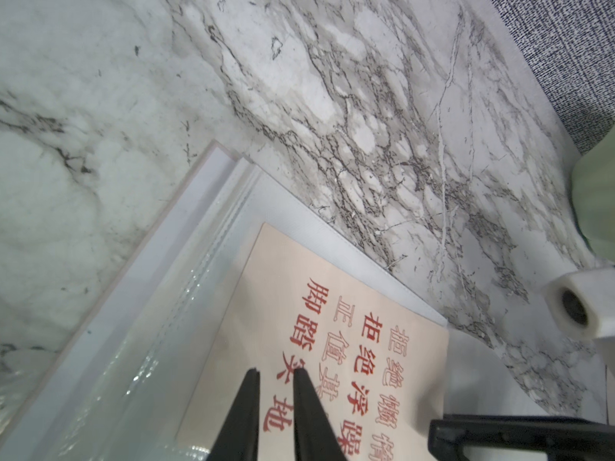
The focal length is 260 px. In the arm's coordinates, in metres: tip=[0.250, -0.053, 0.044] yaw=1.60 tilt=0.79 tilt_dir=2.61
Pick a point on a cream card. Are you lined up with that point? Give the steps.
Cream card: at (306, 317)
Going straight down, the gripper lands at: (248, 364)
Error right in the image: about 0.032 m
Error up in the image: about 0.017 m
Image right, in the arm's axes = (cos(yaw), sin(yaw)) = (cos(1.60), sin(1.60)) = (-0.029, 1.000)
Image up, in the arm's axes = (-sin(yaw), cos(yaw)) = (-1.000, -0.029)
Move = error right * image right + error up * image up = 0.032 * (-0.029, 1.000) + 0.017 * (-1.000, -0.029) = (-0.018, 0.032) m
Goal = tip + move = (0.250, -0.053) + (-0.018, 0.032) = (0.232, -0.021) m
Length of the move = sqrt((-0.018)^2 + 0.032^2) = 0.037 m
Lined up (within 0.02 m)? 0.037 >= 0.02, so no
